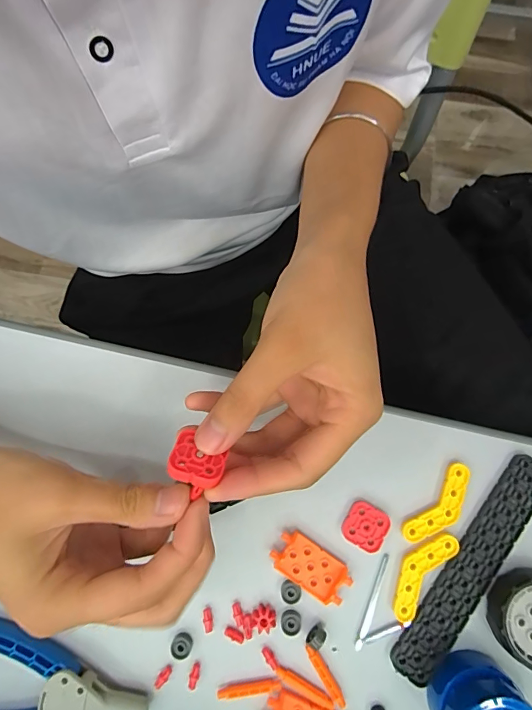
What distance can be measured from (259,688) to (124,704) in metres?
0.078

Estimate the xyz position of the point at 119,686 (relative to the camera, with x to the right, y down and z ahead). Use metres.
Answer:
(-0.087, 0.196, 0.242)

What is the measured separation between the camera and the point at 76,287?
503mm

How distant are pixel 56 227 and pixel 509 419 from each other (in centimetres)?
35.7

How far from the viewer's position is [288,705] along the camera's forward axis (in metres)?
0.238

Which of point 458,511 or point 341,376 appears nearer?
point 341,376

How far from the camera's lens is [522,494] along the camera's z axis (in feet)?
0.840

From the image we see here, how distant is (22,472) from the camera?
184mm

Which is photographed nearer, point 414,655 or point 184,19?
point 184,19

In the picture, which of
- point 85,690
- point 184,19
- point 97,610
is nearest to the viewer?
point 97,610

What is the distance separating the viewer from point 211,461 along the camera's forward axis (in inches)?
7.45

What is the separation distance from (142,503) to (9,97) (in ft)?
0.660

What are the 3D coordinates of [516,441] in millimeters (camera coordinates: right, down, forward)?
(165, 57, 268)

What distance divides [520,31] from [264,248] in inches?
42.98

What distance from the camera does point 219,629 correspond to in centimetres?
24.9

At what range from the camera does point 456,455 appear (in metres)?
0.264

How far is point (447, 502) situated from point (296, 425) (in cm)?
11.6

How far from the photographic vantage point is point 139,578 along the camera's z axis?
6.78 inches

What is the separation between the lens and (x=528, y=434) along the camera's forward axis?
0.901ft

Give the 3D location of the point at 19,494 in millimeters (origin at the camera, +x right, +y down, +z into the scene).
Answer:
(-107, 61, 177)

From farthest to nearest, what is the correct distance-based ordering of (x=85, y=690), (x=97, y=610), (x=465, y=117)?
(x=465, y=117)
(x=85, y=690)
(x=97, y=610)

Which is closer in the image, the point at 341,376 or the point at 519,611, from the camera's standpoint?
the point at 341,376

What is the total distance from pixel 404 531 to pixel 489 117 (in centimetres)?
114.1
